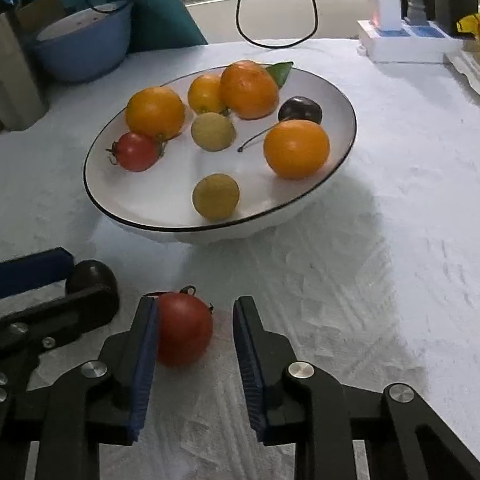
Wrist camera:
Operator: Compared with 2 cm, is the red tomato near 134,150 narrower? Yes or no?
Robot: No.
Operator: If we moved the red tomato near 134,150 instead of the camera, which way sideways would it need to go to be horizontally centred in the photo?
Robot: Right.
